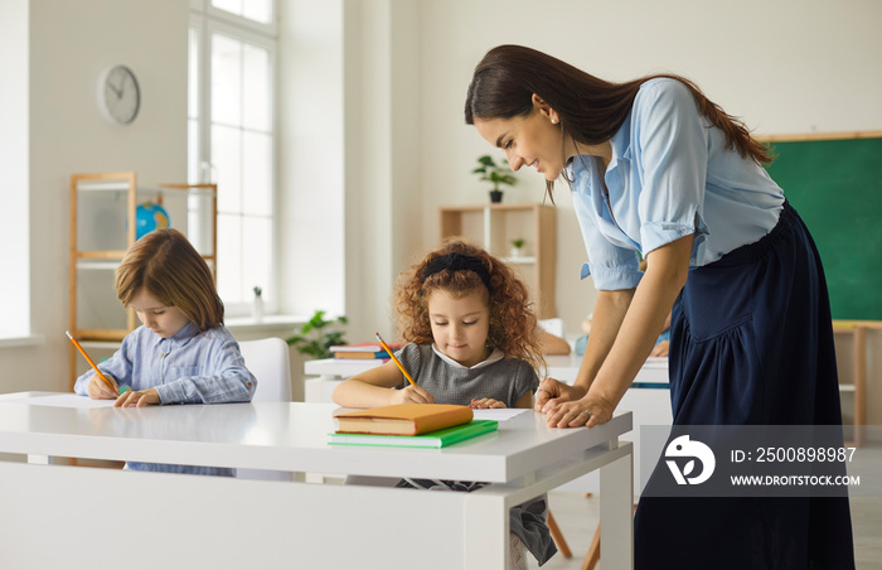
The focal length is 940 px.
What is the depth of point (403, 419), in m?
1.20
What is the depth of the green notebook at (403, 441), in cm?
116.5
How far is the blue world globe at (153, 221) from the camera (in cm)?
400.0
